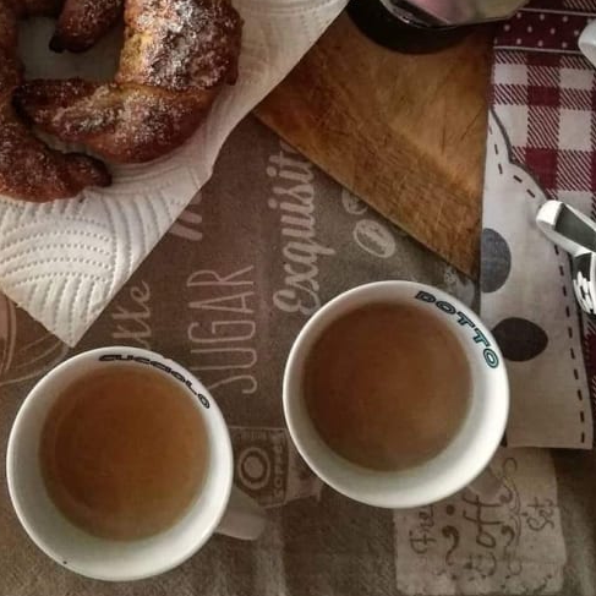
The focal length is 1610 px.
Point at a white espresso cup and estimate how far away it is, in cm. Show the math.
Location: (125, 552)
Endpoints: (10, 432), (257, 535)
Apparent size = sqrt((257 - 10)^2 + (535 - 432)^2) = 268 px
Real size: about 10.6 cm
Depth = focal length * real size / apparent size = 1610 * 10.6 / 268 = 63.7 cm
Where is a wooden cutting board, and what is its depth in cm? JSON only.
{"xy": [394, 97], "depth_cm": 68.6}
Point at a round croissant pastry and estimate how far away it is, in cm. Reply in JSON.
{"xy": [154, 33], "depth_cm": 63.4}
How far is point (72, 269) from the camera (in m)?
0.65
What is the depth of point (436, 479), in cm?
64.8
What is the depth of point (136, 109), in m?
0.64
